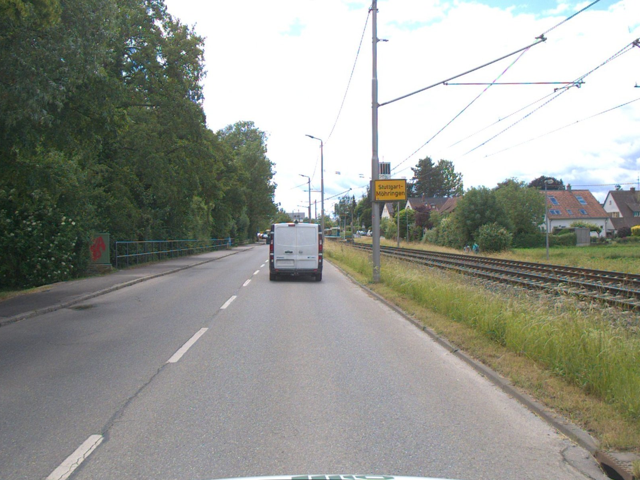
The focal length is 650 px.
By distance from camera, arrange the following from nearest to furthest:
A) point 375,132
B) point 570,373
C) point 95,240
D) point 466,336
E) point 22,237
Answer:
point 570,373 < point 466,336 < point 375,132 < point 22,237 < point 95,240

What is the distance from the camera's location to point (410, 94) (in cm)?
2002

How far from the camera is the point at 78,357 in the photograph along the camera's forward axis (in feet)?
27.7

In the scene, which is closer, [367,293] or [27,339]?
[27,339]

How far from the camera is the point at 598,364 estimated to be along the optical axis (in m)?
6.11

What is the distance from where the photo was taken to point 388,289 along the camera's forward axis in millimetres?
17265

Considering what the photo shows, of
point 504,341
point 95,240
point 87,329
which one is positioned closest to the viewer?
point 504,341

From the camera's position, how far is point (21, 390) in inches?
260

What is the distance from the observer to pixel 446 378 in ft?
23.0

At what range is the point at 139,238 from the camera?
1377 inches

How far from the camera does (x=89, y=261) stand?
26.3m

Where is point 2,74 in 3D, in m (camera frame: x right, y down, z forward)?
(-6.00, -2.98, 12.08)

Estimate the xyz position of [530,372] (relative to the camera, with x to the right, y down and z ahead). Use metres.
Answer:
(2.23, 1.34, 6.89)

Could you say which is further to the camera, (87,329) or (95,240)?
(95,240)

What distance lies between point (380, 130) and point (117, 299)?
923 cm

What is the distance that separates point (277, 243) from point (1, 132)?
941 cm

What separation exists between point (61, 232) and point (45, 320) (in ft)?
43.7

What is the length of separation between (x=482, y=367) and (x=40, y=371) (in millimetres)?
5201

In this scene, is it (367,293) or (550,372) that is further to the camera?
(367,293)

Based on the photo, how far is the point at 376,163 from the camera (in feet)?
65.7

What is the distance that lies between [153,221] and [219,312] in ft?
85.8

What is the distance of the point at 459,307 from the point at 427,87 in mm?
10442

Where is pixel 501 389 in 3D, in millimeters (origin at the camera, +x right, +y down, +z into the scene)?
(1839, 1452, 6604)
